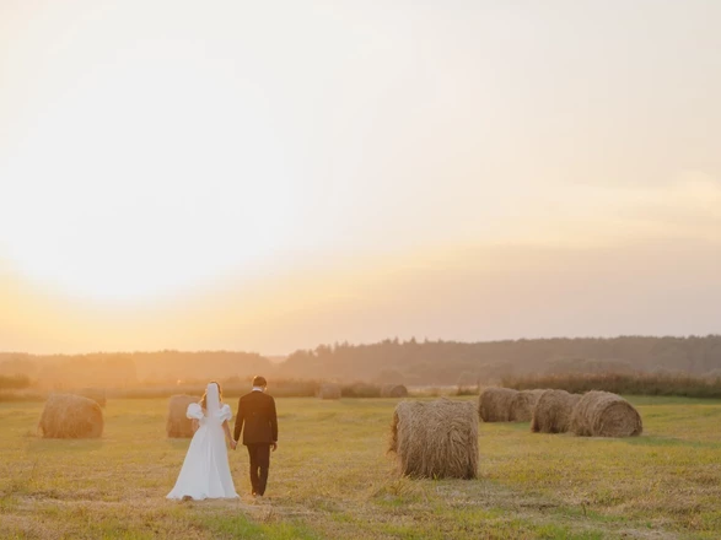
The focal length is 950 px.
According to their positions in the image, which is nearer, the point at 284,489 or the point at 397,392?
the point at 284,489

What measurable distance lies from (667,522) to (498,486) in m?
4.05

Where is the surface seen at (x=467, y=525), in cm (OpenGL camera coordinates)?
(139, -333, -1230)

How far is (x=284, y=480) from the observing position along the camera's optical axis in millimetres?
17317

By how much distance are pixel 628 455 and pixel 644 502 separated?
7212 millimetres

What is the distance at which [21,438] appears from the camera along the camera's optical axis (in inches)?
1166

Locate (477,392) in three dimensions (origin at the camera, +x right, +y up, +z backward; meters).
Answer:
(7.30, -7.65, -59.28)

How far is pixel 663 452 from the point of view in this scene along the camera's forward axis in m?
21.5

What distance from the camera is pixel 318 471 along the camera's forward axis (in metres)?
18.5

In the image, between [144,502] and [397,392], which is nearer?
[144,502]

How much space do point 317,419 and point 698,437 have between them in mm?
16863

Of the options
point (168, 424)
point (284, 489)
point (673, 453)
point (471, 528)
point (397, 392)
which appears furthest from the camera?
point (397, 392)

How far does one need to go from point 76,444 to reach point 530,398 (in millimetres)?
17774

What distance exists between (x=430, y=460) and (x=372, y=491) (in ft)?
8.88

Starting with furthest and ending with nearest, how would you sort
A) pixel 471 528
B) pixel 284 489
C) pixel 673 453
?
pixel 673 453
pixel 284 489
pixel 471 528

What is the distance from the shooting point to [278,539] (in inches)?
447

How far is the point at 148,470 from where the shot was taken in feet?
62.7

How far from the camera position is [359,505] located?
14.2 m

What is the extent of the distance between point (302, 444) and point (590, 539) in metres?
15.8

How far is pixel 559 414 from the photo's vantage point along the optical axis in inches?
1210

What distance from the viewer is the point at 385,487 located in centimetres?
1552

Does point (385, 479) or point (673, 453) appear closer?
point (385, 479)

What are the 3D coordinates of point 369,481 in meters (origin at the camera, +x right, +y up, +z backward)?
(0.15, -3.81, -17.00)
